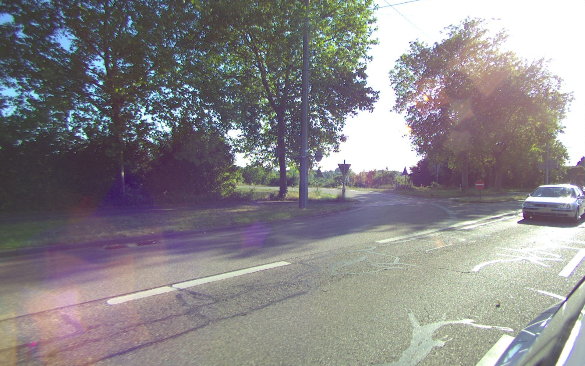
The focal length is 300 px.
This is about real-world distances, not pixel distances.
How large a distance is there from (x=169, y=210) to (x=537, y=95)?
40.5 meters

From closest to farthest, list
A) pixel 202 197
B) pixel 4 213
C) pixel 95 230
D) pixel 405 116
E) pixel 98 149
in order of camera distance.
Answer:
pixel 95 230 → pixel 4 213 → pixel 98 149 → pixel 202 197 → pixel 405 116

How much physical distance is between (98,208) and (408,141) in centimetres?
3510

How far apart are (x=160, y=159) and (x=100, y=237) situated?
611 inches

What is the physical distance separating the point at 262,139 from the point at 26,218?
561 inches

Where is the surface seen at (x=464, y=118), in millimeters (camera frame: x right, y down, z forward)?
(15676, -5274, 26997)

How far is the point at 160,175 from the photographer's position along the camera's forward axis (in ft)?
71.3

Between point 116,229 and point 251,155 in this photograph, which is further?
point 251,155

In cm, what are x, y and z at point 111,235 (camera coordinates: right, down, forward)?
(-438, 133, 748)

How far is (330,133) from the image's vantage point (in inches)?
903

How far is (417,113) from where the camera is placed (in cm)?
3491

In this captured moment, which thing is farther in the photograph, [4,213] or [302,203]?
[302,203]

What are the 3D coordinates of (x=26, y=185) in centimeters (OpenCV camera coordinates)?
(-1102, 25, 1269)

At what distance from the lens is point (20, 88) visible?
11530mm

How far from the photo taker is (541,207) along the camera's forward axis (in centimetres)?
1207

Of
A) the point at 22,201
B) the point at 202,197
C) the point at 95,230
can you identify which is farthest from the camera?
the point at 202,197

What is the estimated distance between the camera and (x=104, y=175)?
1485 cm

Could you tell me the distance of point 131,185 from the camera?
18.5 m

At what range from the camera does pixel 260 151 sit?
25.3 m

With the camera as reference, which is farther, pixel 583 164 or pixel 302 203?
pixel 583 164

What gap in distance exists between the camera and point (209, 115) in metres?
13.0

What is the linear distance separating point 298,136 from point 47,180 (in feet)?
42.7

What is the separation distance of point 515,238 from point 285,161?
64.7 feet
